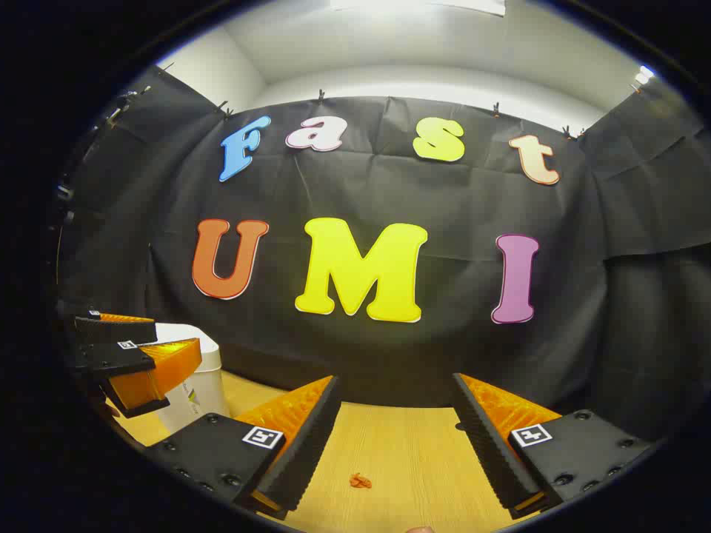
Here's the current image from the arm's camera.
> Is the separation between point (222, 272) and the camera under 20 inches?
no
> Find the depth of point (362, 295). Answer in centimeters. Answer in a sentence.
In camera coordinates, point (362, 295) has a depth of 66.2 centimeters.
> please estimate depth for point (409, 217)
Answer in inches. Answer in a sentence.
The camera sees point (409, 217) at a depth of 27.2 inches.
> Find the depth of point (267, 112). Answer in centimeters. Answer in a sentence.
From the lens, point (267, 112) is about 88.4 centimeters away.
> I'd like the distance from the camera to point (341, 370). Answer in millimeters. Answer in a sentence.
Along the camera's viewing axis, point (341, 370) is 655 millimeters out.
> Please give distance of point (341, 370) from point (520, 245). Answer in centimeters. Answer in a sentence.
Between point (341, 370) and point (520, 245), the distance is 71.8 centimeters.
